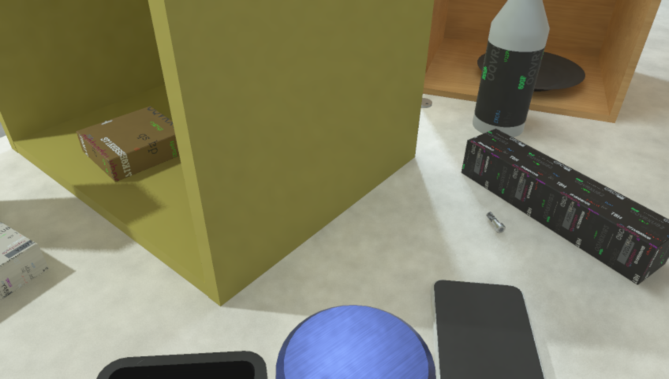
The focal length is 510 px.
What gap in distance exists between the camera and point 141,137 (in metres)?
0.527

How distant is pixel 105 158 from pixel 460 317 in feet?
1.190

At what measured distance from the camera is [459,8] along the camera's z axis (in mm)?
834

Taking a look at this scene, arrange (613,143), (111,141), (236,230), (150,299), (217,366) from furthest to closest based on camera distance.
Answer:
(613,143) → (111,141) → (150,299) → (236,230) → (217,366)

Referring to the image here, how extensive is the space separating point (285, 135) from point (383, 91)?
0.129 metres

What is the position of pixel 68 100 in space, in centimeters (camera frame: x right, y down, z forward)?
(-31.5, -10.5, 60.0)

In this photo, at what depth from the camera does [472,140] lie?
52.6 centimetres

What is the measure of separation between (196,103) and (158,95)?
15.69 inches

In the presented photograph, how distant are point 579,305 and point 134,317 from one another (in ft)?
1.145

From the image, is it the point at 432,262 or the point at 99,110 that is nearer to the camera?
the point at 432,262

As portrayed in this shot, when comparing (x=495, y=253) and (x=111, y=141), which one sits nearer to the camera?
(x=495, y=253)

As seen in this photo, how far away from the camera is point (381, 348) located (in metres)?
0.238

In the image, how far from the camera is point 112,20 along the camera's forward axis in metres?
0.604

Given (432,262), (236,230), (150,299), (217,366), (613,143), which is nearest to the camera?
(217,366)

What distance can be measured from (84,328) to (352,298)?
0.205 metres

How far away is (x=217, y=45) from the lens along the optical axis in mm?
298

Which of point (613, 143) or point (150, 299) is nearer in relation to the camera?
point (150, 299)

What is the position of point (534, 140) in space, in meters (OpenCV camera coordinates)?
(0.241, -0.059, 0.611)

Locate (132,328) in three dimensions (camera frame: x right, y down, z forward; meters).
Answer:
(-0.152, 0.104, 0.382)

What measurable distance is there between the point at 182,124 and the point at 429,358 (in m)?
0.193

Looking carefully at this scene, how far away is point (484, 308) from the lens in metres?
0.389

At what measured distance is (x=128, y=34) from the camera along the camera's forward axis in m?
0.627

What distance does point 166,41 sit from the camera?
0.276m
